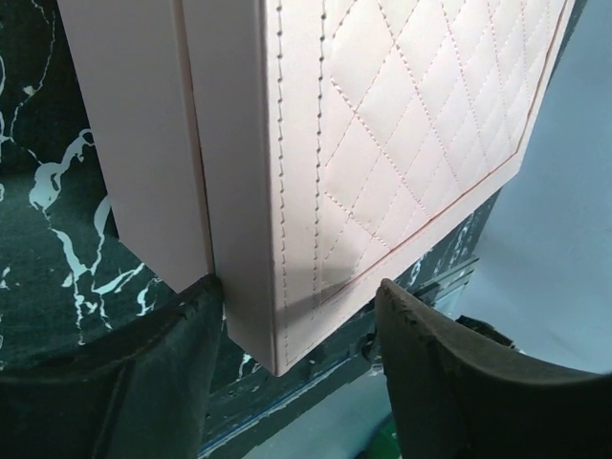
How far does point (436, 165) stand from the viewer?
16.9cm

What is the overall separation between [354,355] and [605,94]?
58.5 cm

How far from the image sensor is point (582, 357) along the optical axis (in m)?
0.745

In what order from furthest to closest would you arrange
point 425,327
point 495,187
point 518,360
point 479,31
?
1. point 495,187
2. point 479,31
3. point 425,327
4. point 518,360

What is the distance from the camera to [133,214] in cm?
16.7

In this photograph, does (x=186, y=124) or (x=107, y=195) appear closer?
(x=186, y=124)

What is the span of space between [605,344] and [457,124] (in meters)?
0.762

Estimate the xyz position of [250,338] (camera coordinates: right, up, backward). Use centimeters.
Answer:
(-1.9, -3.6, -13.7)

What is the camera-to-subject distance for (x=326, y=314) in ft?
0.483

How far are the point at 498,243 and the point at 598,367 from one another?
0.903ft

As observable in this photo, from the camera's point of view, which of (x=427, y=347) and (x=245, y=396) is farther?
(x=245, y=396)

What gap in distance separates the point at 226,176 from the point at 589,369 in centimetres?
87.0

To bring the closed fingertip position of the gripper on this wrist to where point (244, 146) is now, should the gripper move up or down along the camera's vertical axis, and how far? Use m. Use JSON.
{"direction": "up", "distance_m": 0.039}

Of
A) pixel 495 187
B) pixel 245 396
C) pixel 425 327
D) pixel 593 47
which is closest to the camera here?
pixel 425 327

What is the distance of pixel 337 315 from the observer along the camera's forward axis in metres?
0.154

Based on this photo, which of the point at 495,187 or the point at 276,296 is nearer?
the point at 276,296

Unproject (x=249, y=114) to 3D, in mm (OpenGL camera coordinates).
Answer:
(-13, 26, -93)

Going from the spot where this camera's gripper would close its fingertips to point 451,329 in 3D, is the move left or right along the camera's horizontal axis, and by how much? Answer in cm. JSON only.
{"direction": "right", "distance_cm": 3.6}

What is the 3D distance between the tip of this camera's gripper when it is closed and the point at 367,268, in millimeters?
29

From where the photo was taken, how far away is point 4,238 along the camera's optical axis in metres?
0.164

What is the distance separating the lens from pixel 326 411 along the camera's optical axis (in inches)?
22.07

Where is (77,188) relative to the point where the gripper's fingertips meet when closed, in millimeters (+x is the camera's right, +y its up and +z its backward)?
(-96, 37, -28)

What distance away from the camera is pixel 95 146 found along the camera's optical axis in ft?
0.547

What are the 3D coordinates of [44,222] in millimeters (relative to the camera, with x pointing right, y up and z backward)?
(-111, 3, -173)

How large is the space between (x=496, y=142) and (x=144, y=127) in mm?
175

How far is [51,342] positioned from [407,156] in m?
0.188

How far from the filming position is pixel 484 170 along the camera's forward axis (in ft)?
0.731
